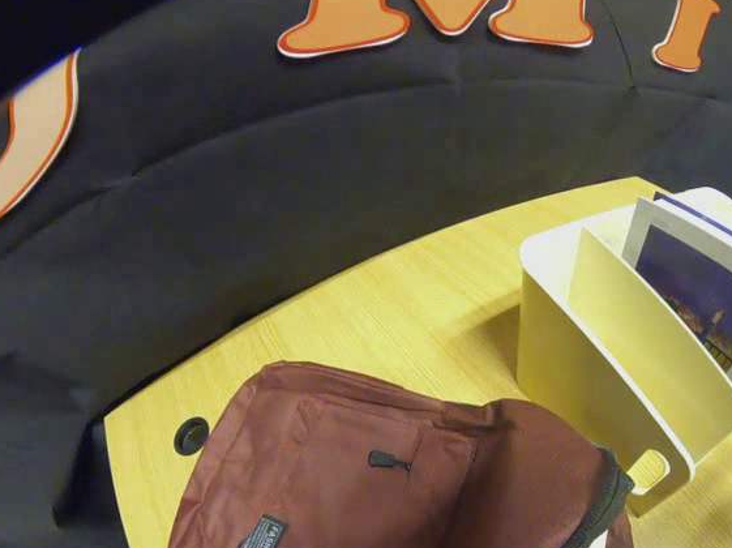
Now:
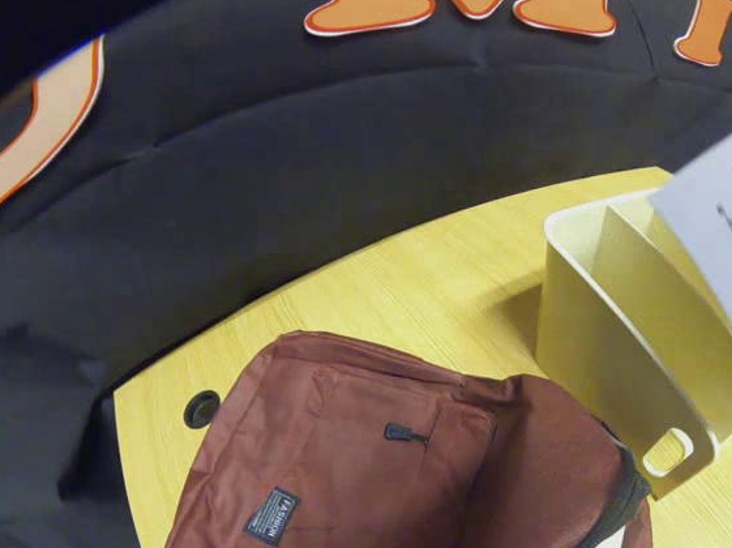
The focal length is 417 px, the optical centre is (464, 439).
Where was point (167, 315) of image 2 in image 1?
[154, 341]
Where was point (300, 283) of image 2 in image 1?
[284, 308]
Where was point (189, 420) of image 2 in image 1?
[179, 447]
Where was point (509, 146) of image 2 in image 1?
[487, 164]
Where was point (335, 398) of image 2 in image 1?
[320, 427]
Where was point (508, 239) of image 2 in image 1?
[488, 257]
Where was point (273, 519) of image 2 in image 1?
[262, 546]
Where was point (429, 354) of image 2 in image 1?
[412, 378]
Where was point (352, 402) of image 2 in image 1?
[336, 431]
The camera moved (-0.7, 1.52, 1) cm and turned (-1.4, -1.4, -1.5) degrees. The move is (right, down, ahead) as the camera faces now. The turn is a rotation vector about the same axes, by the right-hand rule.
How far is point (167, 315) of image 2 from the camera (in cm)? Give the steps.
Match in image 1: (154, 341)
Lens distortion: too large to triangulate
Depth ≈ 38.2 cm
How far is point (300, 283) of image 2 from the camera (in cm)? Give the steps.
Match in image 1: (284, 308)
Lens distortion: too large to triangulate
Depth ≈ 48.2 cm
